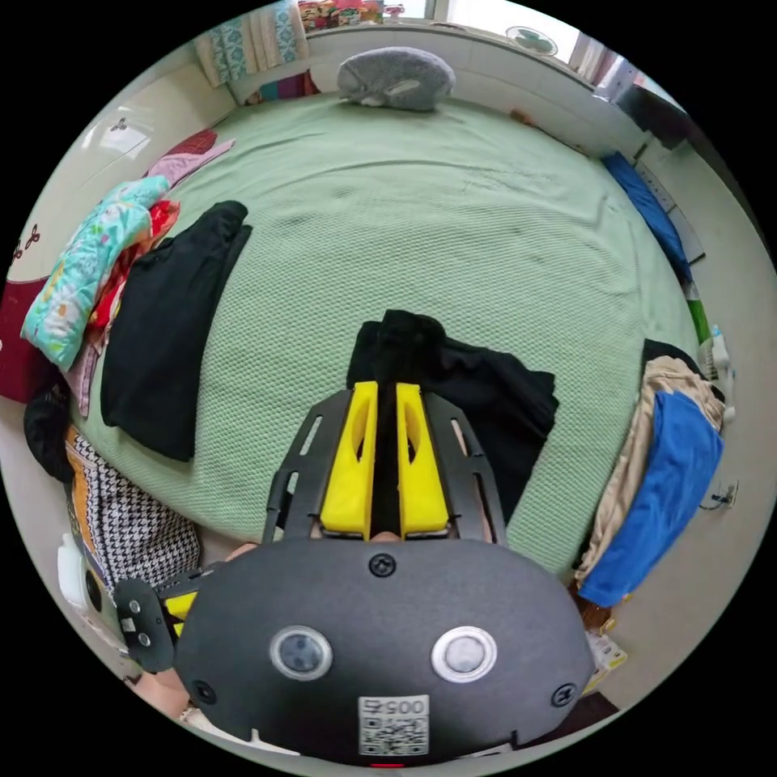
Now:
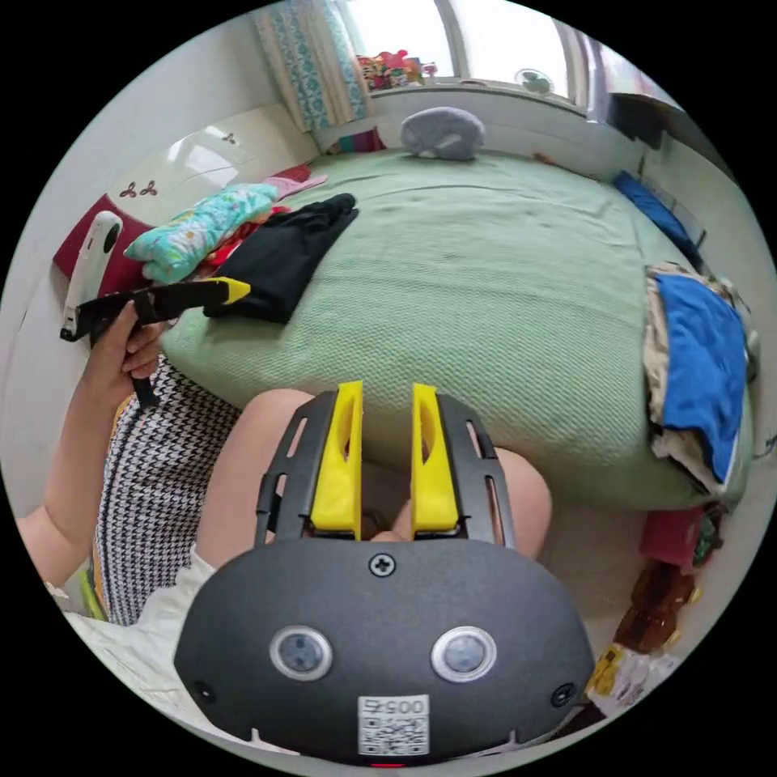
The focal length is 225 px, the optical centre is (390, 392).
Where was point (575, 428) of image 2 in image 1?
hidden
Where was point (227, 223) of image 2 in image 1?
[99, 268]
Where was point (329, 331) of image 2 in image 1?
[241, 484]
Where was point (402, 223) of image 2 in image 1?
[314, 259]
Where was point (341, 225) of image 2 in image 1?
[223, 271]
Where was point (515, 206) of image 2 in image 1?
[495, 214]
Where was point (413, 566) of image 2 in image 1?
on the gripper
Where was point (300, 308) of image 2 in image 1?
[200, 435]
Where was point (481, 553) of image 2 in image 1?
on the gripper
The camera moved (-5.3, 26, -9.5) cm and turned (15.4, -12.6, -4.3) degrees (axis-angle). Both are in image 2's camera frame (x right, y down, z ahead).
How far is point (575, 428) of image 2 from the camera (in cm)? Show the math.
Match in image 1: hidden, so can't triangulate
Depth ≈ 20.7 cm
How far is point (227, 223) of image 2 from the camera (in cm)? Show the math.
Match in image 1: (99, 268)
Lens distortion: too large to triangulate
Depth ≈ 44.4 cm
